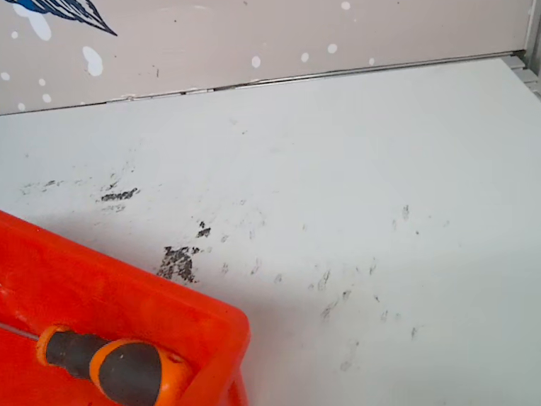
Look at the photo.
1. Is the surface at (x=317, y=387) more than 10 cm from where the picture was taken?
yes
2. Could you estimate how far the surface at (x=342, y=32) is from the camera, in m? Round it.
0.47 m
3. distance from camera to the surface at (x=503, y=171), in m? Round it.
0.31 m
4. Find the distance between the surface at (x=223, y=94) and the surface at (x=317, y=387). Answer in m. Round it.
0.29 m
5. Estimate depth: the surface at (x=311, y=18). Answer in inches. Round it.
18 in
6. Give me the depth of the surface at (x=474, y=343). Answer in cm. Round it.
22 cm
